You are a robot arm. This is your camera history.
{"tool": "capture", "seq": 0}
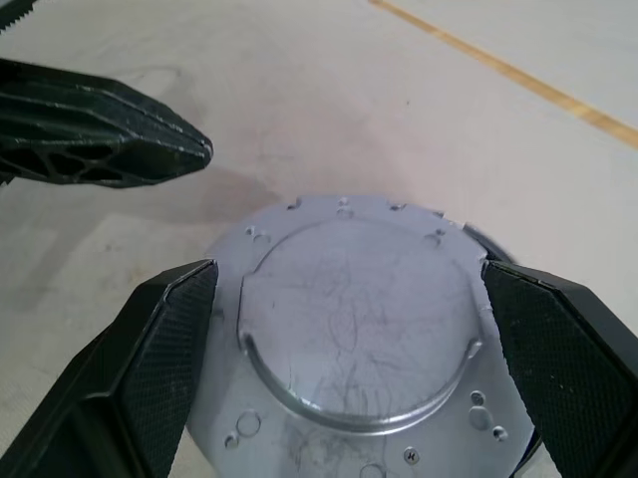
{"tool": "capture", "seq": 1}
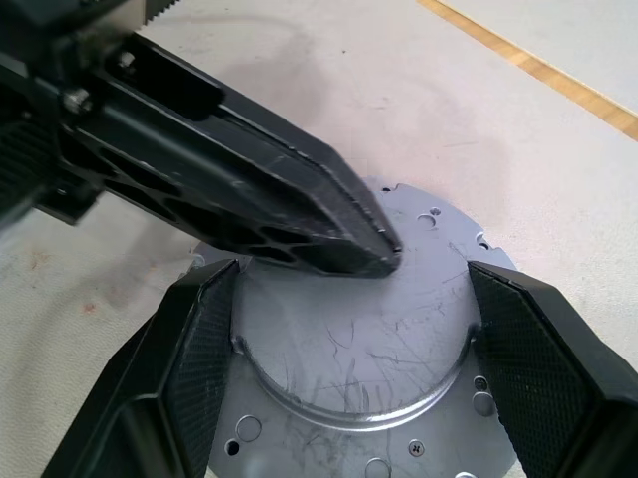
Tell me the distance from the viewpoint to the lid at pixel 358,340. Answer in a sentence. Along the camera's viewing axis, the lid at pixel 358,340 is 3.5 inches out.
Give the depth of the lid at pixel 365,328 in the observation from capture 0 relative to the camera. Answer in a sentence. Judging by eye, the lid at pixel 365,328 in the observation from capture 0 is 3.5 inches from the camera.
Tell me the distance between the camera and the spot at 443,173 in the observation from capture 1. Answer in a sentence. Measured from the camera, the spot at 443,173 in the observation from capture 1 is 6.6 inches away.
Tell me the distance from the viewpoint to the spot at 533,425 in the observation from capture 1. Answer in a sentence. The spot at 533,425 in the observation from capture 1 is at a depth of 2.7 inches.
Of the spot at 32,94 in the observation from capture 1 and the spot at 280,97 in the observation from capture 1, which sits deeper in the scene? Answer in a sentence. When the spot at 32,94 in the observation from capture 1 and the spot at 280,97 in the observation from capture 1 are compared by camera distance, the farther is the spot at 280,97 in the observation from capture 1.
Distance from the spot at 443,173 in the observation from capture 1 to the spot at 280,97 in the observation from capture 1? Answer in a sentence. The 3D distance between the spot at 280,97 in the observation from capture 1 and the spot at 443,173 in the observation from capture 1 comes to 3.3 inches.
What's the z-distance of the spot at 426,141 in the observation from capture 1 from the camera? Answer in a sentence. Looking through the camera, the spot at 426,141 in the observation from capture 1 is about 7.0 inches away.
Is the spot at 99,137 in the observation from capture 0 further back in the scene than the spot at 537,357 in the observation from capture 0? yep
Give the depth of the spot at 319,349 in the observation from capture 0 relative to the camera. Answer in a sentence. The distance between the lens and the spot at 319,349 in the observation from capture 0 is 3.4 inches.
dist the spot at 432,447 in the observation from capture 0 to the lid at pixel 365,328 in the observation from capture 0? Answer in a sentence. The estimated distance from the lid at pixel 365,328 in the observation from capture 0 to the spot at 432,447 in the observation from capture 0 is 1.1 inches.
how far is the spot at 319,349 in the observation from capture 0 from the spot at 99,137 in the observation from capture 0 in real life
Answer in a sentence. The spot at 99,137 in the observation from capture 0 and the spot at 319,349 in the observation from capture 0 are 3.0 inches apart.
